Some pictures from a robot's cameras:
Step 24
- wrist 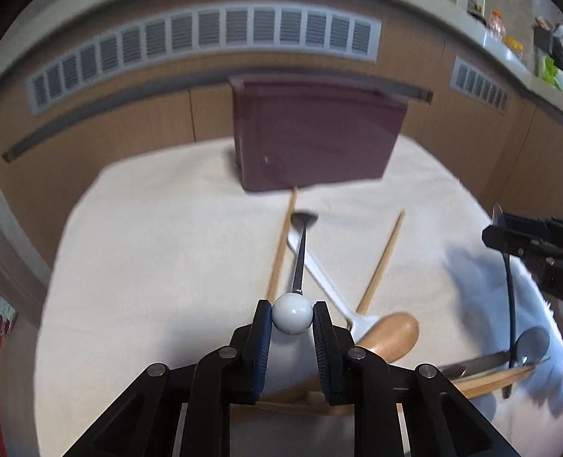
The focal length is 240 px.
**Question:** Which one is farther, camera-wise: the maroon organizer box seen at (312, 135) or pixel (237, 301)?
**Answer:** It's the maroon organizer box seen at (312, 135).

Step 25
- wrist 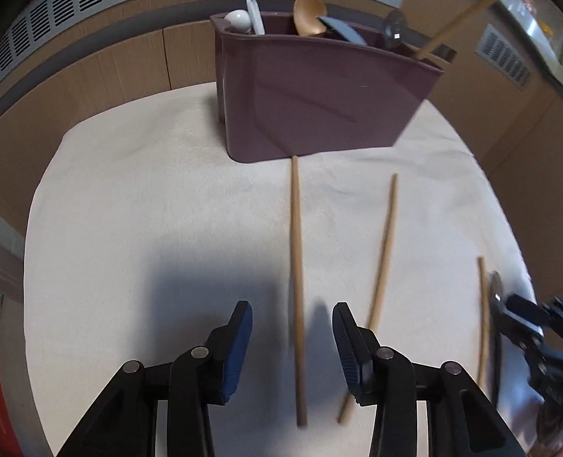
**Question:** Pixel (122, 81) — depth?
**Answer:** Pixel (122, 81) sits about 206 millimetres away.

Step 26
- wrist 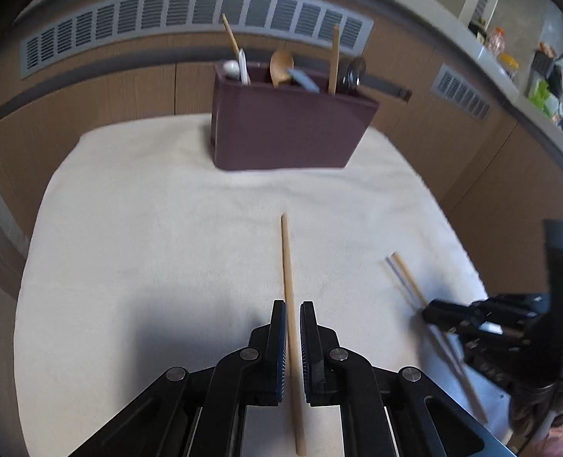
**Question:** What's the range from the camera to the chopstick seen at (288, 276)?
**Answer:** Roughly 192 millimetres from the viewpoint.

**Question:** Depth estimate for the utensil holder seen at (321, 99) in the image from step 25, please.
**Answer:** Approximately 147 millimetres.

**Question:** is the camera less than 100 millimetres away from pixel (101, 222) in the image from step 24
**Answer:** no

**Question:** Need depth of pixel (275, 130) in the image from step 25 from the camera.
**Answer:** It's 163 millimetres away.

